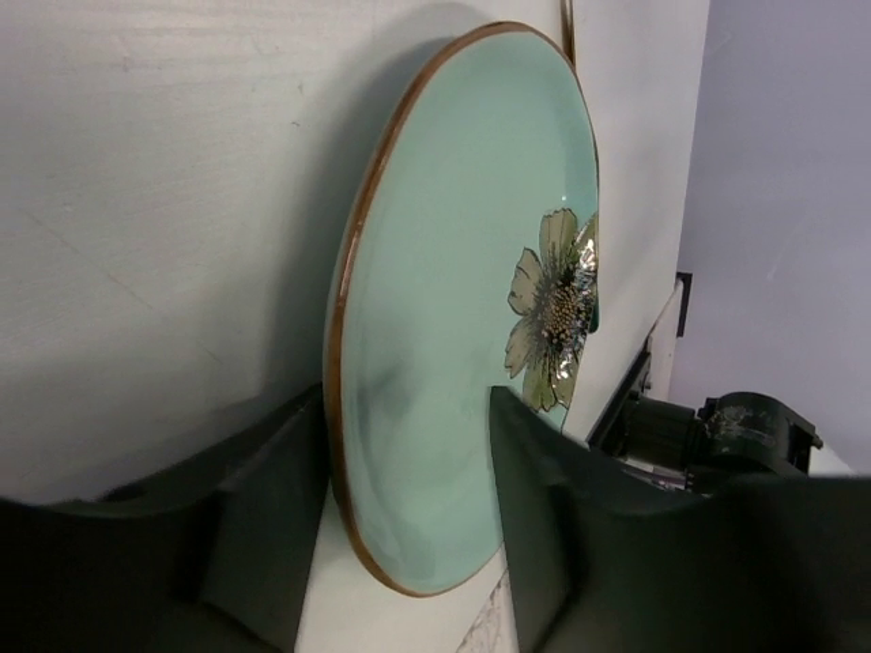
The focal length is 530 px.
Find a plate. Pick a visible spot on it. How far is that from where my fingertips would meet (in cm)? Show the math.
Where the fingertips would meet: at (410, 395), depth ≈ 14.9 cm
Plate: at (464, 282), depth ≈ 19.5 cm
Ahead = object depth - fingertip depth = 19.5 - 14.9 = 4.6 cm
Right of the fingertips ≈ 1.8 cm
Down from the fingertips ≈ -3.6 cm
Straight-line distance = sqrt(ahead^2 + right^2 + down^2) = sqrt(4.6^2 + 1.8^2 + (-3.6)^2) = 6.1 cm
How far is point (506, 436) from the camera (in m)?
0.109
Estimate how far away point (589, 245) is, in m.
0.274
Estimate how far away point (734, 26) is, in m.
0.583
